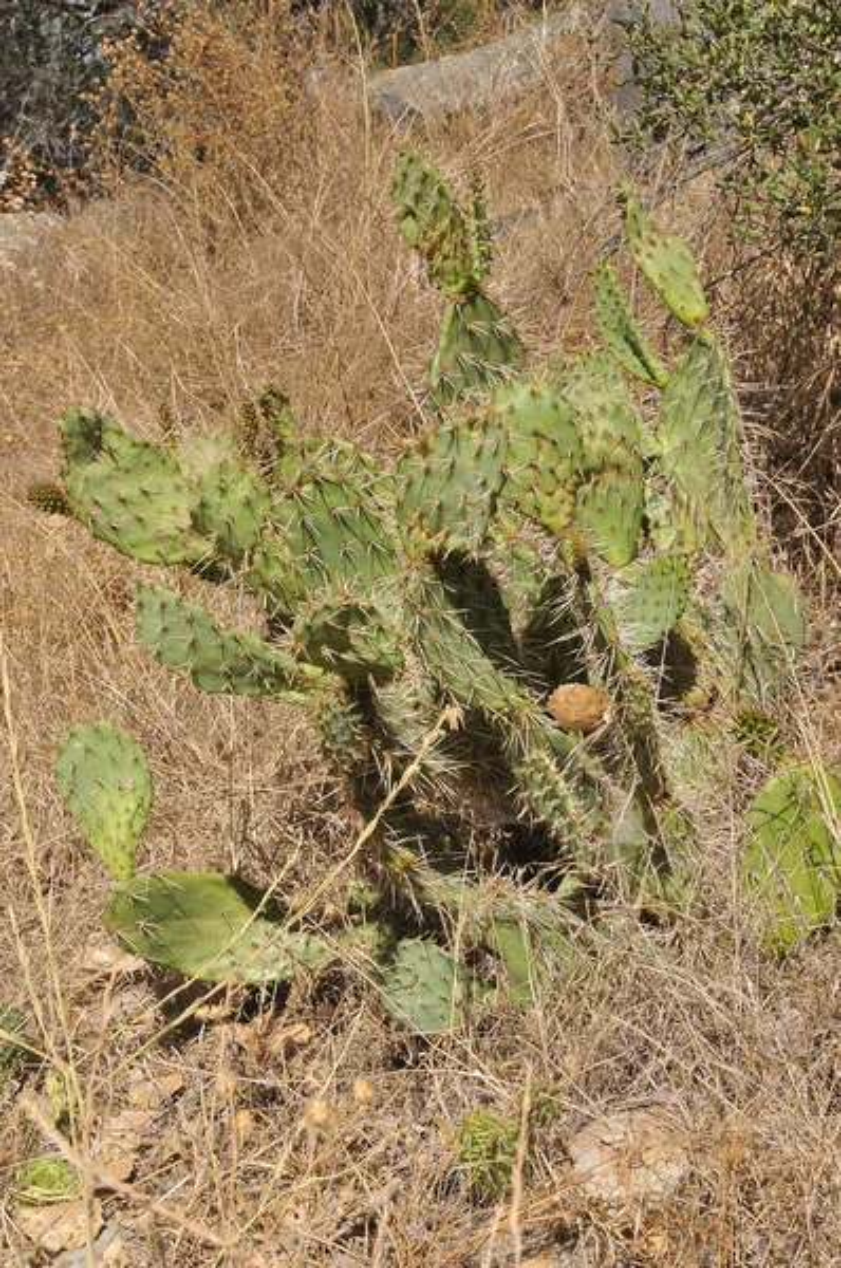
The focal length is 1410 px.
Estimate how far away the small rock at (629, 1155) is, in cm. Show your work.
Edge pixels: (569, 1155), (687, 1155)
Actual span: about 16.2 cm
Apparent span = 687 - 569 = 118 px
Distance = focal length * actual span / apparent span = 1410 * 16.2 / 118 = 193.6 cm
